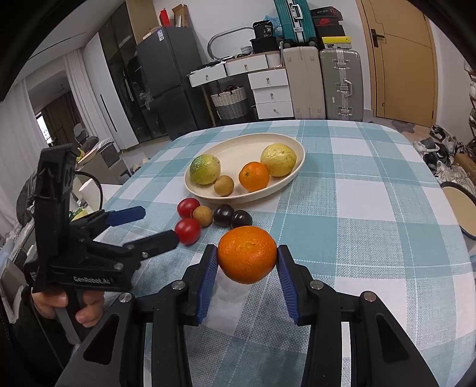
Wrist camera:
Is the green-yellow citrus the wrong answer to 'which is more to the right in this image, the green-yellow citrus or the pale yellow fruit at [279, 160]?'
A: no
B: yes
Answer:
B
If a depth cutoff kept only the closer of the green-yellow citrus and the round orange mandarin at [247, 254], would the green-yellow citrus be cut out?
A: yes
B: no
Answer:
A
Sorting items by how far they are from the camera, closest first, does the pale yellow fruit at [279, 160] come after the round orange mandarin at [247, 254]?
A: no
B: yes
Answer:
B
Suppose wrapping paper unrolled sideways across the frame reached the green-yellow citrus first and the pale yellow fruit at [279, 160] second. Which edge, left or right, did it start at?
A: right
B: left
Answer:
B
